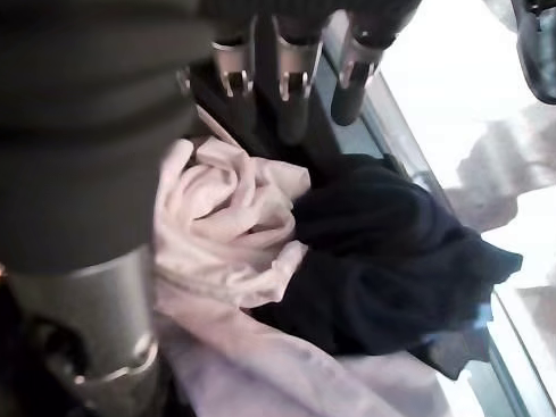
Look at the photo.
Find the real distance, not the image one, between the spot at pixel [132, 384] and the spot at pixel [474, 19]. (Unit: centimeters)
67.6 cm
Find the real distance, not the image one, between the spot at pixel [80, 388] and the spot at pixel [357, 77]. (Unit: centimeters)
14.3 cm
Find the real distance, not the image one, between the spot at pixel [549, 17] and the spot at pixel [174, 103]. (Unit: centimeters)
64.2 cm
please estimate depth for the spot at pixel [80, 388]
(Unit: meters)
0.090 m
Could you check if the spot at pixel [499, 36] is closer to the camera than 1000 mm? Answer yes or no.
Yes
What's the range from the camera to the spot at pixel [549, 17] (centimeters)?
52.5 cm
